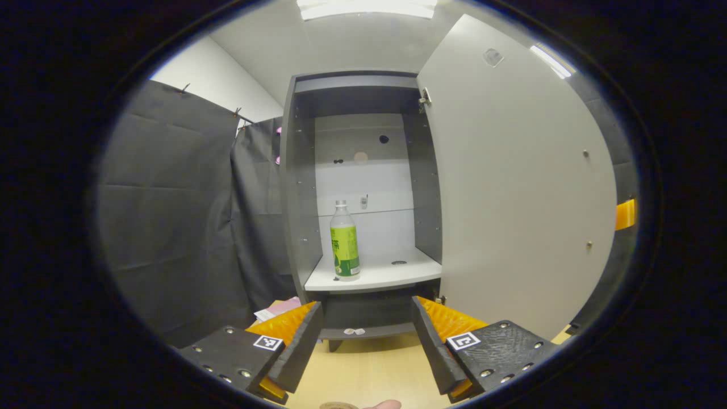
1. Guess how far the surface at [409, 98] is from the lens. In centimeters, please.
The camera is 50.6 cm from the surface at [409, 98].
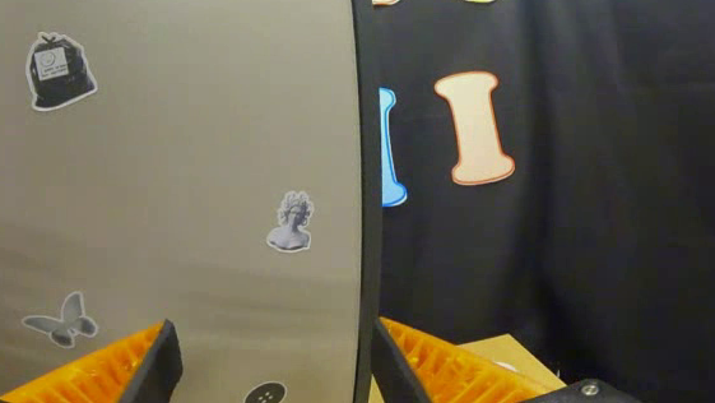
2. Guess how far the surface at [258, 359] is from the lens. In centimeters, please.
The camera is 28.8 cm from the surface at [258, 359].
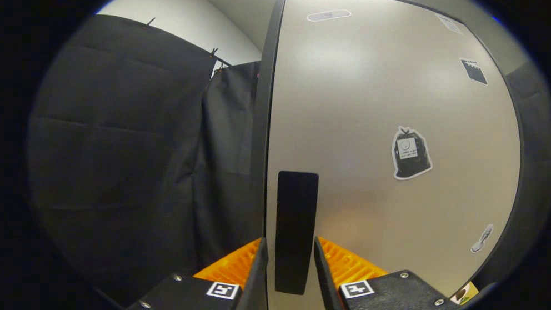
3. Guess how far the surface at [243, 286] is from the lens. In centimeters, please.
The camera is 7.0 cm from the surface at [243, 286].
